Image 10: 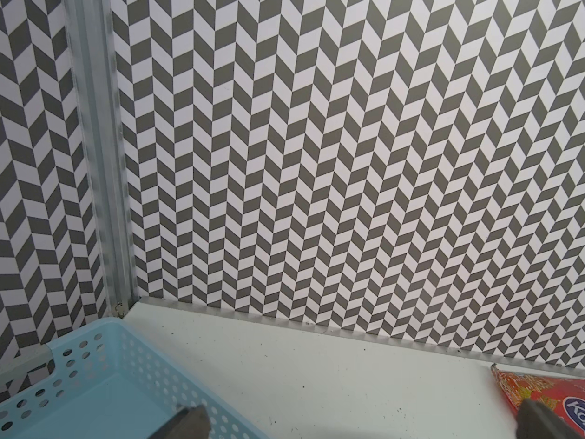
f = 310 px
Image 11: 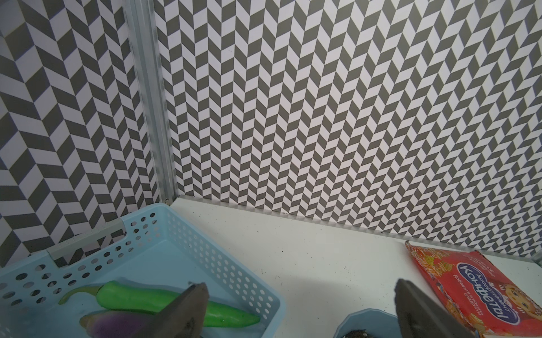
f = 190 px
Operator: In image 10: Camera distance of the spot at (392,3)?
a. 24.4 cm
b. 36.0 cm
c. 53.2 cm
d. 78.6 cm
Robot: b. 36.0 cm
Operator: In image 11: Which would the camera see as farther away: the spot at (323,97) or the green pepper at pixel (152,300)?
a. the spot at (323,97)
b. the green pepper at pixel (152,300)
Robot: a. the spot at (323,97)
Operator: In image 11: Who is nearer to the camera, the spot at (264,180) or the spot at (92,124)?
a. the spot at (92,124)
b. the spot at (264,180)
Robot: a. the spot at (92,124)
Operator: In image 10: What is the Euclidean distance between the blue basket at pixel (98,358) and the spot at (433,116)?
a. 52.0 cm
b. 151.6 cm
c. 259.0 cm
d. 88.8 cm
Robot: a. 52.0 cm
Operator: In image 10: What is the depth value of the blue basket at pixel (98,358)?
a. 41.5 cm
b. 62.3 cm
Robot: a. 41.5 cm
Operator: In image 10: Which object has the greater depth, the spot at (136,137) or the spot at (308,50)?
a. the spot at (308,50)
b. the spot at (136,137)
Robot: b. the spot at (136,137)
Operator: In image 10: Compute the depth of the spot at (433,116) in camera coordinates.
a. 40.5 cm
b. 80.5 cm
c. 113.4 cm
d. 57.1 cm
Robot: a. 40.5 cm
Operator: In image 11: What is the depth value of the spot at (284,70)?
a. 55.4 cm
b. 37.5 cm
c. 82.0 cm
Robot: b. 37.5 cm
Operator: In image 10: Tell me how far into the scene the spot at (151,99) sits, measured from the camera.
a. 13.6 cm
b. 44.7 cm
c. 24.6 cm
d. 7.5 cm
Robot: b. 44.7 cm
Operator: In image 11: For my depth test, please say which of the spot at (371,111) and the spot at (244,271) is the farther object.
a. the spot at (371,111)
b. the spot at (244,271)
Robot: a. the spot at (371,111)
